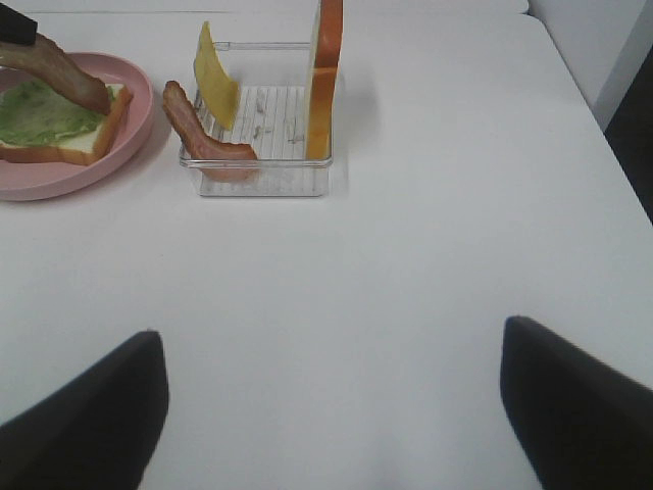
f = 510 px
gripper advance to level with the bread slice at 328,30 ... 335 mm
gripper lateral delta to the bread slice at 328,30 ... 8 mm to the right
